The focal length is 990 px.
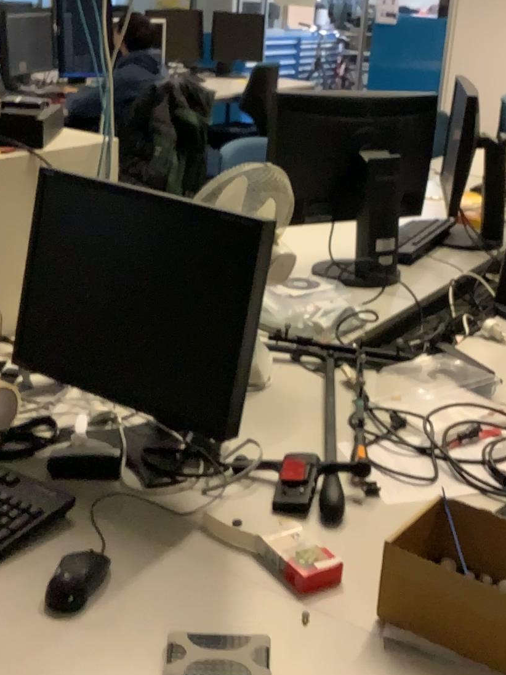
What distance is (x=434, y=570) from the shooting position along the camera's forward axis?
122 cm

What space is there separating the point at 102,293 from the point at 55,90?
2.59 feet

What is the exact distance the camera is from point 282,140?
256cm

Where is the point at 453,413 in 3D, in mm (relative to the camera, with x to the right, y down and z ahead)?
(376, 142, 1867)

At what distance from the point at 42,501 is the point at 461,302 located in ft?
4.54

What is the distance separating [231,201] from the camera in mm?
1745

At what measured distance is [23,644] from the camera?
46.5 inches

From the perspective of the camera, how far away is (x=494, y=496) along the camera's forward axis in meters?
1.57

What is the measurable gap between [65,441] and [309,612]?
0.56 meters

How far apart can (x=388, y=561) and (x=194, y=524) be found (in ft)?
1.05

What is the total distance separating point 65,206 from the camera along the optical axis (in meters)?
1.61

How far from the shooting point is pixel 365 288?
8.01 ft

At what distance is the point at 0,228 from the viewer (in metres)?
2.03

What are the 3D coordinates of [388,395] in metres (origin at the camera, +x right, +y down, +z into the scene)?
(0.26, 0.11, 1.91)

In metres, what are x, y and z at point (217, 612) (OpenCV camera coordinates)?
(-0.04, 0.34, 1.27)

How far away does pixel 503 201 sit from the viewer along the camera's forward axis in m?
3.08
